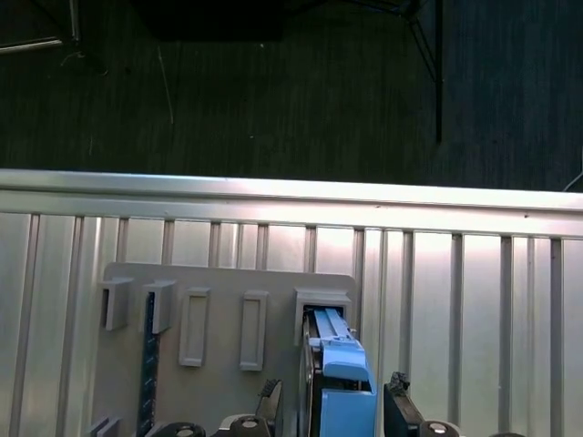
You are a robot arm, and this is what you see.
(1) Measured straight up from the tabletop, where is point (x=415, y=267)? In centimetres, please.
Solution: About 0.0 centimetres.
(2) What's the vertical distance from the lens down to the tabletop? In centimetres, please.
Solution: About 29.7 centimetres.
